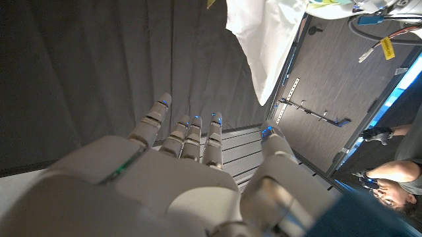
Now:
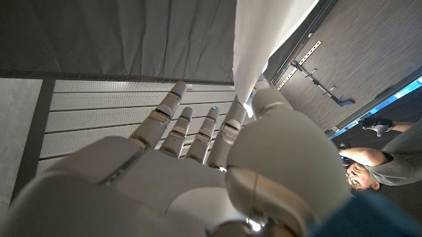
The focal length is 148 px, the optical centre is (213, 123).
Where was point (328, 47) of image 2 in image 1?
[306, 81]
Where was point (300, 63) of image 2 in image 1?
[287, 99]
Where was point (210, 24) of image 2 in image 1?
[203, 88]
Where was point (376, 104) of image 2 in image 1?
[371, 117]
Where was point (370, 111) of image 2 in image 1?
[370, 124]
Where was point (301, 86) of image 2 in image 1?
[295, 118]
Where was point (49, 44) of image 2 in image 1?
[77, 133]
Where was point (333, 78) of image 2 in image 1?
[322, 104]
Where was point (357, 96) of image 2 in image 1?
[351, 114]
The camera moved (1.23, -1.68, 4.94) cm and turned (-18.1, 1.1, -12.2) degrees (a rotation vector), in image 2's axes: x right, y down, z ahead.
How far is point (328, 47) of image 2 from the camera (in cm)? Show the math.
Match in image 1: (306, 81)
Lens distortion: small, but non-square pixels can throw off triangulation
Depth ≈ 184.4 cm
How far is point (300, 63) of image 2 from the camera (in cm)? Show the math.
Match in image 1: (287, 99)
Lens distortion: small, but non-square pixels can throw off triangulation
Depth ≈ 217.3 cm
